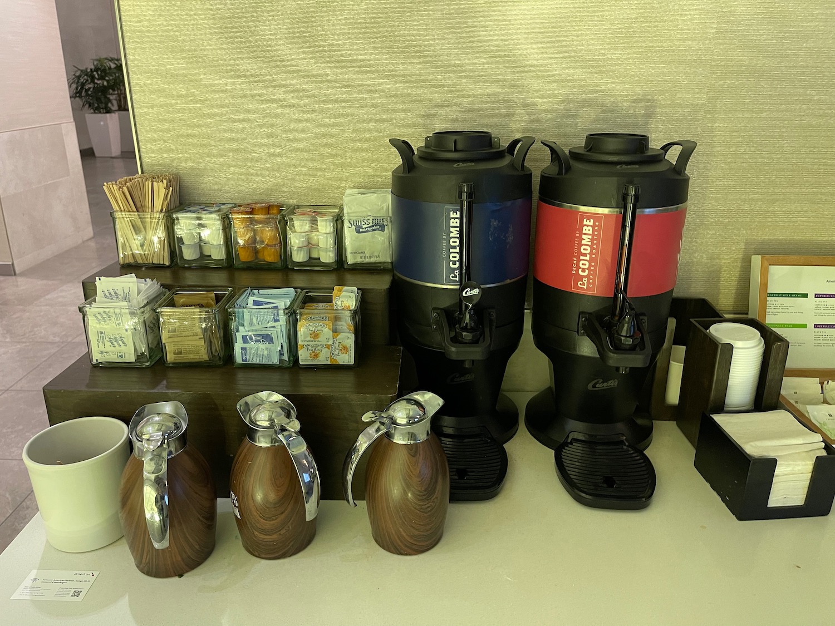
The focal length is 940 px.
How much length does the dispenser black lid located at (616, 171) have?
Roughly 0.8 feet
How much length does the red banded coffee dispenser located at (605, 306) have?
Roughly 2.0 feet
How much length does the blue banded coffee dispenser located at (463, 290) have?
Roughly 2.0 feet
